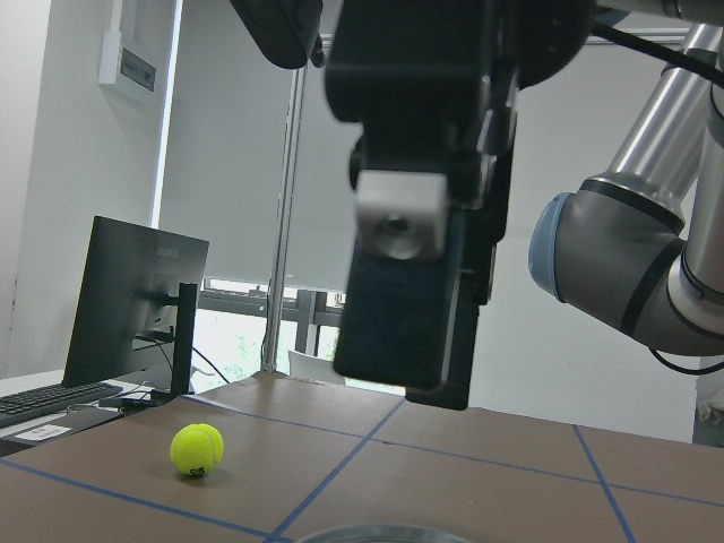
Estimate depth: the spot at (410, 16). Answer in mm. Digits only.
122
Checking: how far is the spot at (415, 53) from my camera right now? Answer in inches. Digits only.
4.7
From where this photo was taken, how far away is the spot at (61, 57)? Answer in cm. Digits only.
220.4
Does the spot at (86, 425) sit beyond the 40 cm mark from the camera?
Yes.
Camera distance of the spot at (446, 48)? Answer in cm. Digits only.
12.0
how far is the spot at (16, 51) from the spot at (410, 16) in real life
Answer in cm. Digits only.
259.9
